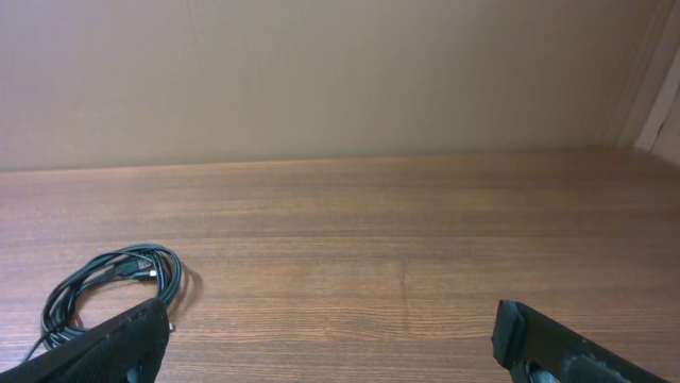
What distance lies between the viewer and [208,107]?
23.70 inches

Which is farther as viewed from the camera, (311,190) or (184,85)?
(184,85)

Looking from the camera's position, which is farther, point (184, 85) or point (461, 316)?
point (184, 85)

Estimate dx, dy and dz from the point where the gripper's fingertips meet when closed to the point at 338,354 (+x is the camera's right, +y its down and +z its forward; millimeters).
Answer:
(2, 102, 192)

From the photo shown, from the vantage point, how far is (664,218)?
0.431 m

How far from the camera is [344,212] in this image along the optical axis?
475 millimetres

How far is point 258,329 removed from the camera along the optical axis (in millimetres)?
313

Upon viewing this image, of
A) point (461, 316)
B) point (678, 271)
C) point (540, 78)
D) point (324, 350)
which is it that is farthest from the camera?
point (540, 78)

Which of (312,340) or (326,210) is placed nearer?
(312,340)

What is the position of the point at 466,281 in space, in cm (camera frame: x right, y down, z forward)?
(13.4, 9.3, 35.3)

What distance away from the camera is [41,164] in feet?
2.141

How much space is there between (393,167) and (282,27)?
0.288m

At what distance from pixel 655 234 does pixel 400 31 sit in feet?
1.422

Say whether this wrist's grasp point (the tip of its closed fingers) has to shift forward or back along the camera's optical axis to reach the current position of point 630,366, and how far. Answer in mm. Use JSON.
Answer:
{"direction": "back", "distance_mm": 34}

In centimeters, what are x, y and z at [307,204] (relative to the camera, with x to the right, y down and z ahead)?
(-4.1, 2.0, 49.6)

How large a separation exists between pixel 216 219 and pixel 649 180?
2.104ft

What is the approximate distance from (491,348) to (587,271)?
157 mm

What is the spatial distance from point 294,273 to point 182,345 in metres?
0.125

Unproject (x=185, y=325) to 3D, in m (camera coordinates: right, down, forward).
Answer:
(-0.141, 0.125, 0.320)

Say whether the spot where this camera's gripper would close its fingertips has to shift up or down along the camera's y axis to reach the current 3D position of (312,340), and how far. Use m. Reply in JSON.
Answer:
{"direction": "down", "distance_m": 0.096}

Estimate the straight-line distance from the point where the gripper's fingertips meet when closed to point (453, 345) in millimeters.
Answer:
239

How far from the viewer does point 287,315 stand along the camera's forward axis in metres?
0.324

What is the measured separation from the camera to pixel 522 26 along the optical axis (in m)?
0.537

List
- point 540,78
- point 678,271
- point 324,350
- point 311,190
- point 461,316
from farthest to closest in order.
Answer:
point 540,78
point 311,190
point 678,271
point 461,316
point 324,350

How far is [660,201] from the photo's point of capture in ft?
1.524

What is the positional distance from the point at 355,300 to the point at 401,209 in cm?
17.7

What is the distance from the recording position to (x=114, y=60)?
1.845 feet
